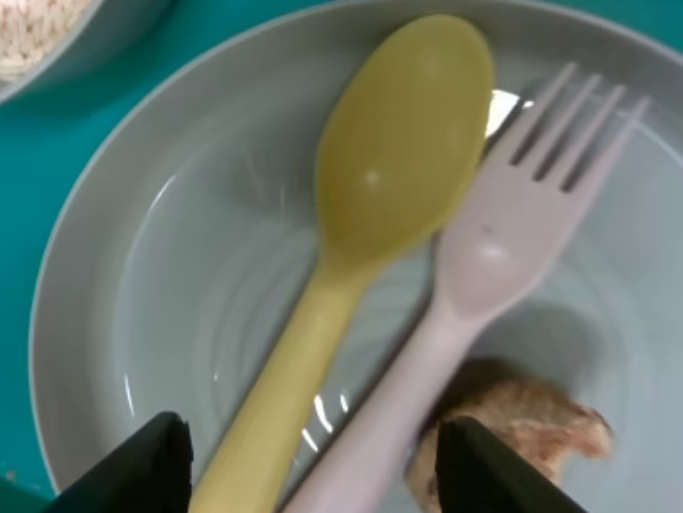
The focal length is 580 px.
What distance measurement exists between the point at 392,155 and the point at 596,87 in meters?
0.044

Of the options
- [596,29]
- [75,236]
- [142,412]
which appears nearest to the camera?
[596,29]

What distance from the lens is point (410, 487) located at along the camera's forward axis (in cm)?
14.7

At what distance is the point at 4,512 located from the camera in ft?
0.570

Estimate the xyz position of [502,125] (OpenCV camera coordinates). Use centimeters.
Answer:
(3.5, -2.9, 12.7)

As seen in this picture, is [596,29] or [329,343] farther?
[329,343]

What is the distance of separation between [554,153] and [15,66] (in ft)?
0.409

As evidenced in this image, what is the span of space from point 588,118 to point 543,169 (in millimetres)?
14

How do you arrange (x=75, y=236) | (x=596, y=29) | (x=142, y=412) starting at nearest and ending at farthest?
(x=596, y=29)
(x=75, y=236)
(x=142, y=412)

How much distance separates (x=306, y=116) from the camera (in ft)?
0.429

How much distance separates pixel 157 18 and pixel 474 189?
3.28 inches

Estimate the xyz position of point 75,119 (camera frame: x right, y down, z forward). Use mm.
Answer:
(-69, -36, 145)

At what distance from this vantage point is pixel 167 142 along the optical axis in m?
0.131

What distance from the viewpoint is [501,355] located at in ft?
0.464

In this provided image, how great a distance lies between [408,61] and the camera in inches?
4.51

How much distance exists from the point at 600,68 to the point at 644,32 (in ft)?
0.059

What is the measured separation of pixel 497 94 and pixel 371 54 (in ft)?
0.093

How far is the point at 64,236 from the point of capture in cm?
13.3

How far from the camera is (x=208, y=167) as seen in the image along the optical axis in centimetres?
13.6

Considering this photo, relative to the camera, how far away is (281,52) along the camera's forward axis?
0.121 metres

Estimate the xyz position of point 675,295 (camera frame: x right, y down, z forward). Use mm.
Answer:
(75, 9, 133)

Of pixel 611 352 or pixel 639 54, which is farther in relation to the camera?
pixel 611 352
